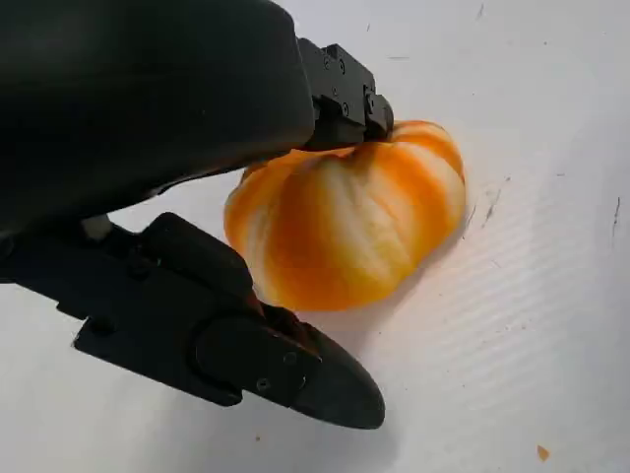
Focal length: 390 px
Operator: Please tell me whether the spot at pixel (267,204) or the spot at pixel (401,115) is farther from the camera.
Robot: the spot at pixel (401,115)
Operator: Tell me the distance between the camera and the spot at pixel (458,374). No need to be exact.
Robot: roughly 141 mm
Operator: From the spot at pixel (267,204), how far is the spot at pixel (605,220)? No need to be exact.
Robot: roughly 137 mm
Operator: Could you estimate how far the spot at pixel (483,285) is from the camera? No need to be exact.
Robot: roughly 157 mm
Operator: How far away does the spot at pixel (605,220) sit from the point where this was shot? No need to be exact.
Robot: roughly 157 mm
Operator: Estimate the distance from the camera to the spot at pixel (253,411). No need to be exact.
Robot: roughly 157 mm
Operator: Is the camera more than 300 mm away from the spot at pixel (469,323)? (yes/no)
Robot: no
